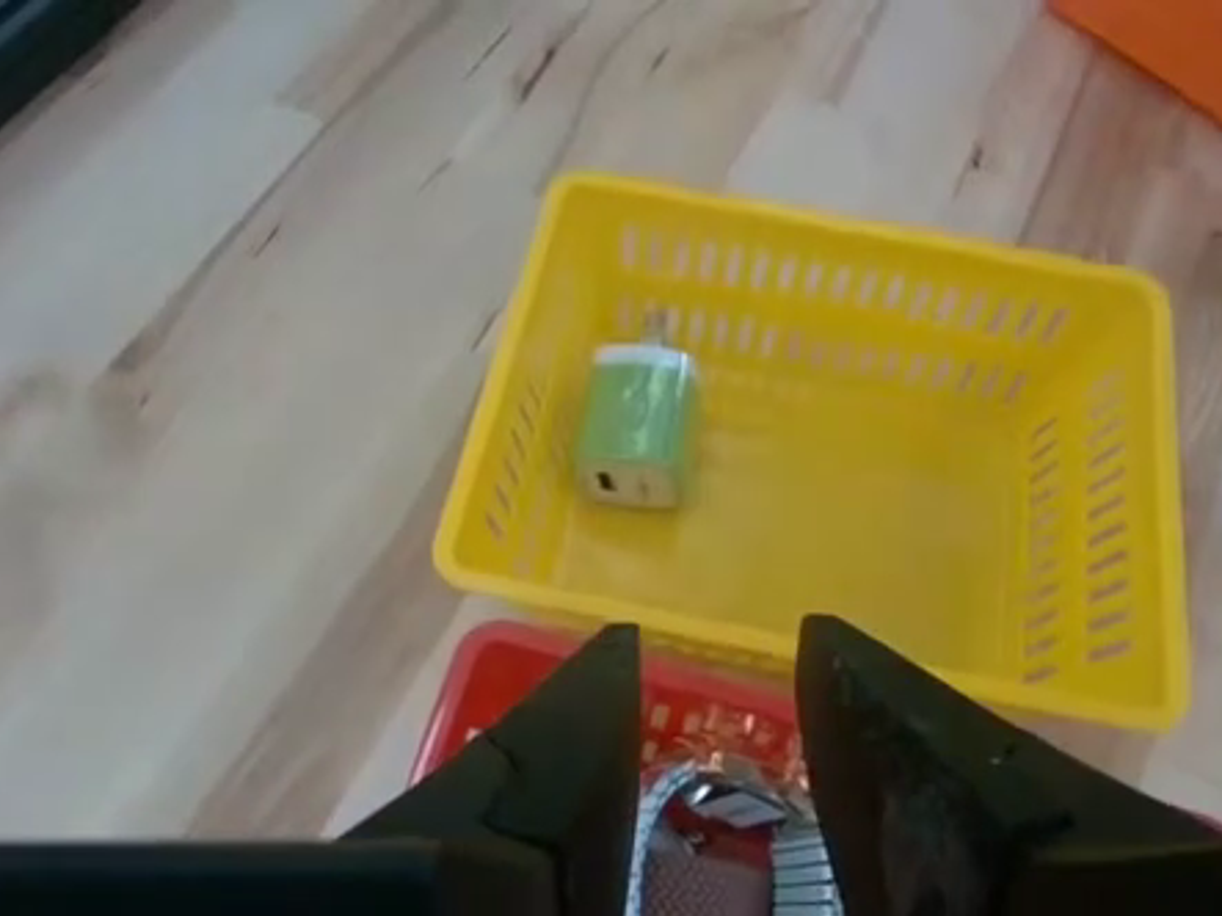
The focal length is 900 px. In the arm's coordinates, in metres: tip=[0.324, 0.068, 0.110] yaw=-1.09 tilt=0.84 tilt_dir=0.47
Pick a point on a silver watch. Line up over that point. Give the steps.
Silver watch: pixel (707, 845)
Spot straight below the gripper: (689, 791)
Offset right in the image ≈ 0.004 m
Offset up in the image ≈ -0.009 m
Image right, in the arm's axes = (cos(yaw), sin(yaw)) = (cos(-1.09), sin(-1.09)) = (0.462, -0.887)
Image up, in the arm's axes = (-sin(yaw), cos(yaw)) = (0.887, 0.462)
Move = offset right · image right + offset up · image up = 0.004 · (0.462, -0.887) + (-0.009) · (0.887, 0.462) = (-0.006, -0.008) m
Target = tip + move = (0.324, 0.068) + (-0.006, -0.008) = (0.318, 0.060) m
Length of the move = √((-0.006)² + (-0.008)²) = 0.010 m
Lined up before moving (within 0.02 m)? 0.010 < 0.02, so yes
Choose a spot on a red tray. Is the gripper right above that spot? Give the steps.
Red tray: pixel (495, 671)
Spot straight below the gripper: (689, 791)
Offset right in the image ≈ -0.039 m
Offset up in the image ≈ 0.018 m
Image right, in the arm's axes = (cos(yaw), sin(yaw)) = (cos(-1.09), sin(-1.09)) = (0.462, -0.887)
Image up, in the arm's axes = (-sin(yaw), cos(yaw)) = (0.887, 0.462)
Move = offset right · image right + offset up · image up = -0.039 · (0.462, -0.887) + 0.018 · (0.887, 0.462) = (-0.002, 0.043) m
Target = tip + move = (0.324, 0.068) + (-0.002, 0.043) = (0.322, 0.111) m
Length of the move = √((-0.002)² + 0.043²) = 0.043 m
Lined up (within 0.02 m)? 0.043 ≥ 0.02, so no
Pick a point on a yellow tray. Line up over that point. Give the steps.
Yellow tray: pixel (1104, 498)
Spot straight below the gripper: (689, 791)
Offset right in the image ≈ 0.099 m
Offset up in the image ≈ 0.066 m
Image right, in the arm's axes = (cos(yaw), sin(yaw)) = (cos(-1.09), sin(-1.09)) = (0.462, -0.887)
Image up, in the arm's axes = (-sin(yaw), cos(yaw)) = (0.887, 0.462)
Move = offset right · image right + offset up · image up = 0.099 · (0.462, -0.887) + 0.066 · (0.887, 0.462) = (0.104, -0.057) m
Target = tip + move = (0.324, 0.068) + (0.104, -0.057) = (0.428, 0.011) m
Length of the move = √(0.104² + (-0.057)²) = 0.119 m
Lined up before moving (within 0.02 m)? 0.119 ≥ 0.02, so no
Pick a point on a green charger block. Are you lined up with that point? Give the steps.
Green charger block: pixel (638, 429)
Spot straight below the gripper: (689, 791)
Offset right in the image ≈ -0.011 m
Offset up in the image ≈ 0.087 m
Image right, in the arm's axes = (cos(yaw), sin(yaw)) = (cos(-1.09), sin(-1.09)) = (0.462, -0.887)
Image up, in the arm's axes = (-sin(yaw), cos(yaw)) = (0.887, 0.462)
Move = offset right · image right + offset up · image up = -0.011 · (0.462, -0.887) + 0.087 · (0.887, 0.462) = (0.072, 0.050) m
Target = tip + move = (0.324, 0.068) + (0.072, 0.050) = (0.396, 0.118) m
Length of the move = √(0.072² + 0.050²) = 0.088 m
Lined up (within 0.02 m)? 0.088 ≥ 0.02, so no
